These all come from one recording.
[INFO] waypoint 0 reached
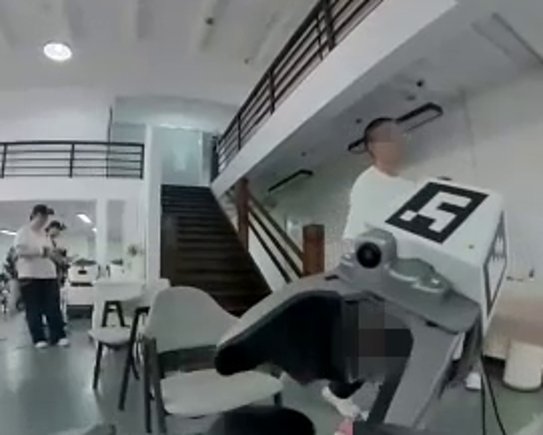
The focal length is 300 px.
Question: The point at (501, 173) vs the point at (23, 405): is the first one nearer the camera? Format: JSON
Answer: {"answer": false}

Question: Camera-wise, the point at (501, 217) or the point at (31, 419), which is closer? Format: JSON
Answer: {"answer": "point at (501, 217)"}

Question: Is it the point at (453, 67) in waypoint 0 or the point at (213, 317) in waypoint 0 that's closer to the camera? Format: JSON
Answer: {"answer": "point at (213, 317) in waypoint 0"}

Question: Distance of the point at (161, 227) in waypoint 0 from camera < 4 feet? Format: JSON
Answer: {"answer": false}

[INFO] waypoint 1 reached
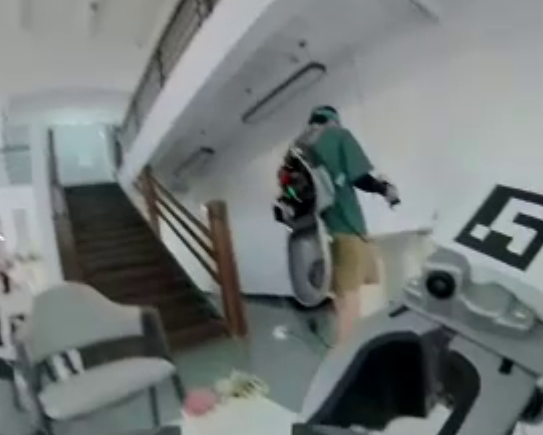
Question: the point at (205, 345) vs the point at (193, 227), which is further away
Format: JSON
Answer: {"answer": "point at (193, 227)"}

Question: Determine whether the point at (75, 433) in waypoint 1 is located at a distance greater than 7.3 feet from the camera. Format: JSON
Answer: {"answer": false}

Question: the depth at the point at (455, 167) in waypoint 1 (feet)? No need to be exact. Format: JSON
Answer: {"answer_ft": 8}

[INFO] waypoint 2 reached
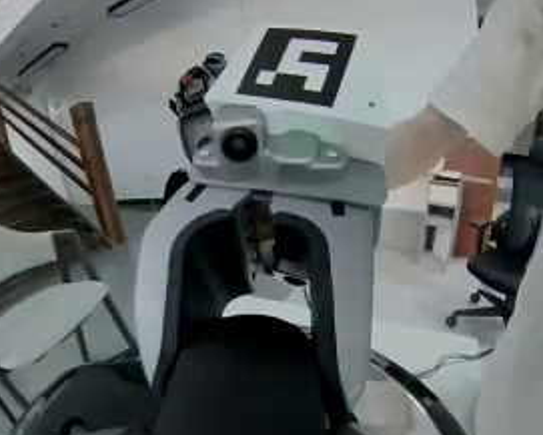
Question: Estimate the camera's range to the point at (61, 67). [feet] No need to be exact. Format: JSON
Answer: {"answer_ft": 12}

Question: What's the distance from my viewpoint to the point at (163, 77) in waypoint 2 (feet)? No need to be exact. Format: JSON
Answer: {"answer_ft": 11}

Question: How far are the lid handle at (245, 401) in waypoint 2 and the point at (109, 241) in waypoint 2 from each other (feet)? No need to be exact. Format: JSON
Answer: {"answer_ft": 9}

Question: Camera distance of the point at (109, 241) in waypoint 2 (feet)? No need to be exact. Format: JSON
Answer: {"answer_ft": 8}

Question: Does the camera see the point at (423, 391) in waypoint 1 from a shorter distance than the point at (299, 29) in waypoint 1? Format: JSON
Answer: {"answer": true}

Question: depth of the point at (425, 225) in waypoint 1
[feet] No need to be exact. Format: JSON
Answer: {"answer_ft": 8}

